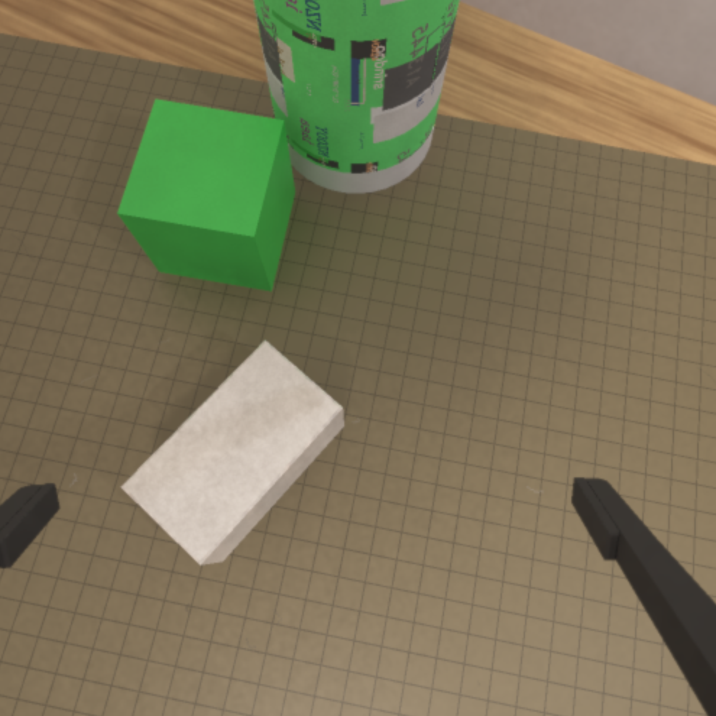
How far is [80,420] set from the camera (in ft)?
0.767

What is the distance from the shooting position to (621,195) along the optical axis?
0.866 feet

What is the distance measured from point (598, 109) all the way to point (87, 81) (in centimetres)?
23.1

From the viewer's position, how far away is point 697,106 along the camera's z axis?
10.96 inches

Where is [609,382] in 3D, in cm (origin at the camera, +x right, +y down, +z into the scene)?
(9.9, 1.0, 24.0)

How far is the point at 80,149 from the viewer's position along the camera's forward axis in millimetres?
268

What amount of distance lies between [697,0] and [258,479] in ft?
1.848

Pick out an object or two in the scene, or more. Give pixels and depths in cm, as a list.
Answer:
- block (236, 454): 19.6 cm

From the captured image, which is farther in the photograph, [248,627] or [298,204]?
[298,204]

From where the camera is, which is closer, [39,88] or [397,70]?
[397,70]

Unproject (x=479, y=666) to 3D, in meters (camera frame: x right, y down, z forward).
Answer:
(0.042, 0.106, 0.211)

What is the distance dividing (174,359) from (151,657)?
10.6 cm

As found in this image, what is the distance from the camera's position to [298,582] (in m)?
0.218

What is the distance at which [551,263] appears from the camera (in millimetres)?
254

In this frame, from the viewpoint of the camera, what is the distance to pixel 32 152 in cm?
26.7

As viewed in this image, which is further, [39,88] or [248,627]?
[39,88]

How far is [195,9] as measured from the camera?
0.953ft
